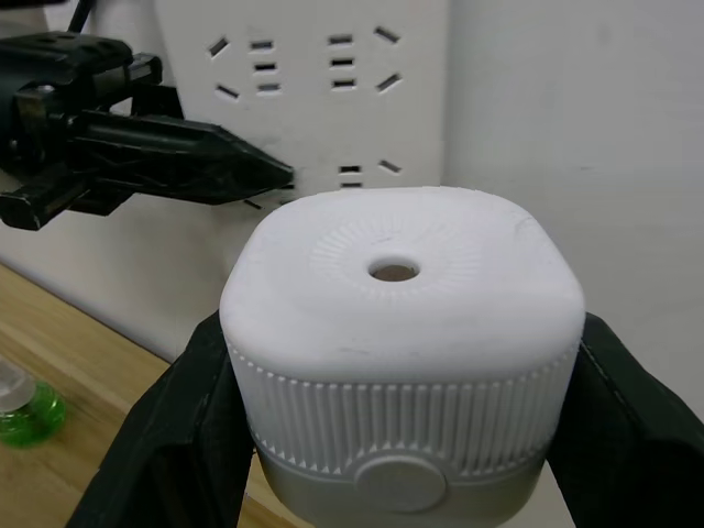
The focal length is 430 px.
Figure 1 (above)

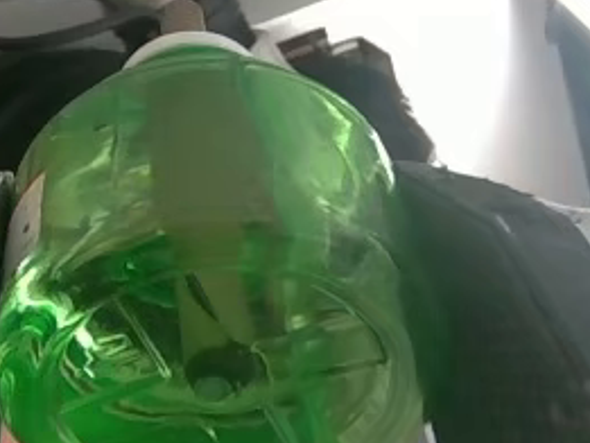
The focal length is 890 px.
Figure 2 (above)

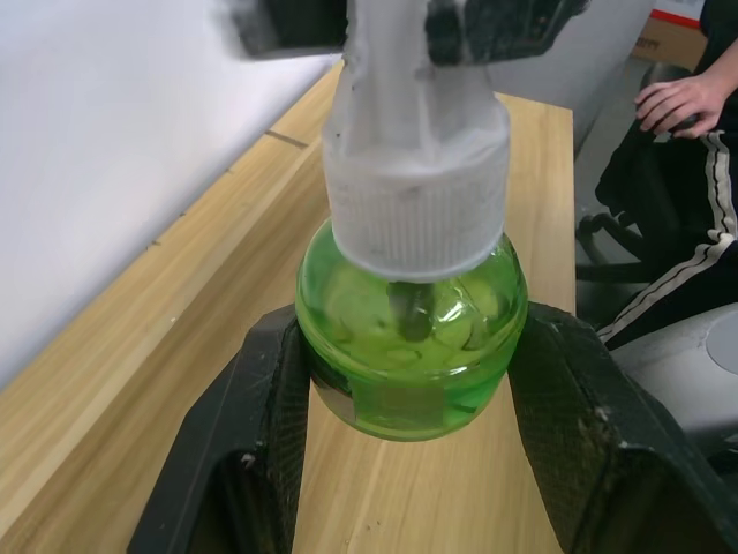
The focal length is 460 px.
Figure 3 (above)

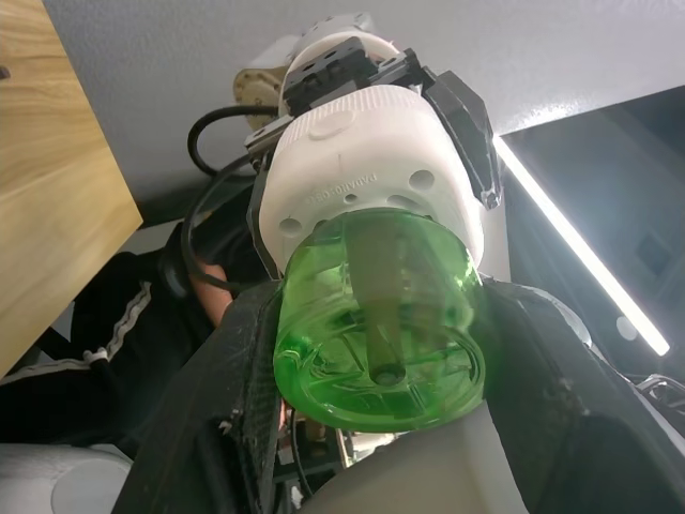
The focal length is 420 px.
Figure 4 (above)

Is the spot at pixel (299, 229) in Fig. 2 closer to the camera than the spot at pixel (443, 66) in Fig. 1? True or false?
True.
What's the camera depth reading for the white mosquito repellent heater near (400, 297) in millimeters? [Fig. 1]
64
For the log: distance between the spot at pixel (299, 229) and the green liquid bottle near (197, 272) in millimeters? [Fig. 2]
9
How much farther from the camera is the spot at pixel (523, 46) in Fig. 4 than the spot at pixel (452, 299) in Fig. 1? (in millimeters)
758
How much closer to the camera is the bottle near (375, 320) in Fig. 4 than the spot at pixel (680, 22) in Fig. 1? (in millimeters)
58
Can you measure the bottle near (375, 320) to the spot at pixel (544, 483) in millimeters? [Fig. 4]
36
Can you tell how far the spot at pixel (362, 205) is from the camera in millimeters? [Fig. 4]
97
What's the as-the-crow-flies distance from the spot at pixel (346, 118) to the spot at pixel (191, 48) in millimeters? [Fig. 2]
24
